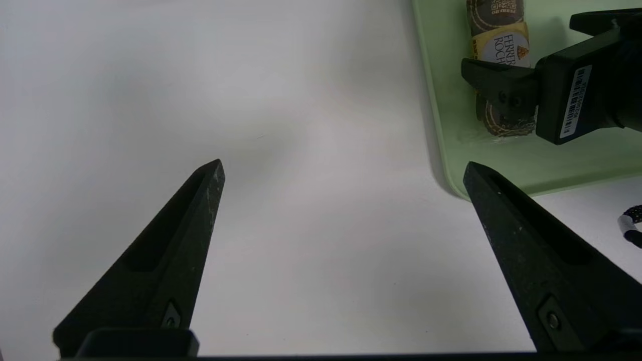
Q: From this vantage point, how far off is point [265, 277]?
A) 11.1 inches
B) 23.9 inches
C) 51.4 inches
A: A) 11.1 inches
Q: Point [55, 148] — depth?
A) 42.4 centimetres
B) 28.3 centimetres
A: B) 28.3 centimetres
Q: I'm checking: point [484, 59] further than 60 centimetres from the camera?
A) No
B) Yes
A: A) No
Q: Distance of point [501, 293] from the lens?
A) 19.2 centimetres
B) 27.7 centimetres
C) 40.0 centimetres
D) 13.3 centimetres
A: B) 27.7 centimetres
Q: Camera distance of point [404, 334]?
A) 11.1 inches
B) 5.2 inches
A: A) 11.1 inches
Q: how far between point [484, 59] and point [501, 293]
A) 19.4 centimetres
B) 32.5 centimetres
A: A) 19.4 centimetres
